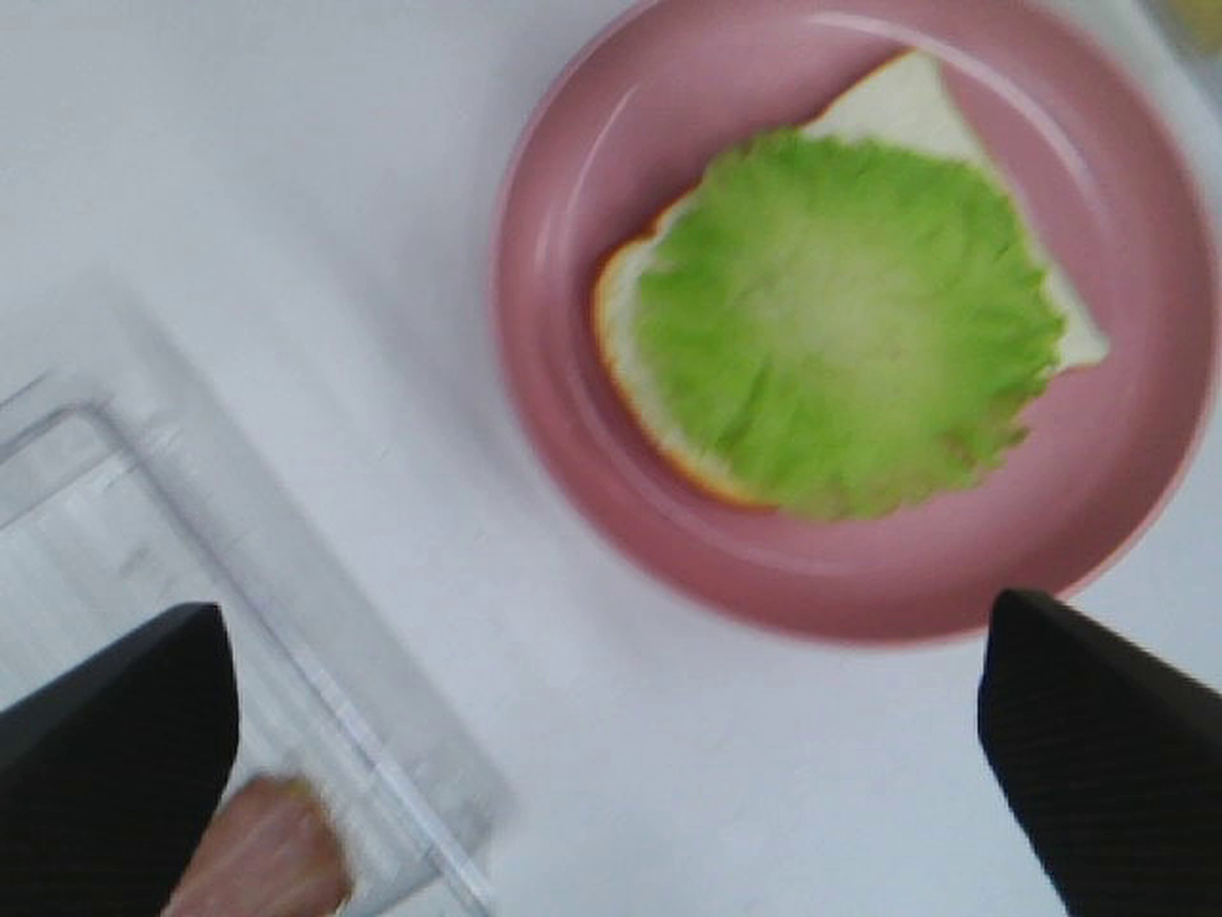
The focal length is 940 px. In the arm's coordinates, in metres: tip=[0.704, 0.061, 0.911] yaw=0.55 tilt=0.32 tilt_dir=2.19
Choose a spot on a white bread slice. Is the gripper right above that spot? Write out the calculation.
White bread slice: pixel (902, 106)
Where the gripper would land: (607, 496)
Error right in the picture ≈ 0.082 m
Error up in the picture ≈ 0.115 m
Picture right, in the arm's axes = (cos(yaw), sin(yaw)) = (cos(0.55), sin(0.55)) = (0.853, 0.523)
Picture up, in the arm's axes = (-sin(yaw), cos(yaw)) = (-0.523, 0.853)
Move = error right × picture right + error up × picture up = 0.082 × (0.853, 0.523) + 0.115 × (-0.523, 0.853) = (0.010, 0.141) m
Goal = tip + move = (0.704, 0.061) + (0.010, 0.141) = (0.714, 0.202) m
Distance to move = √(0.010² + 0.141²) = 0.141 m
Lined up (within 0.02 m)? 0.141 ≥ 0.02, so no
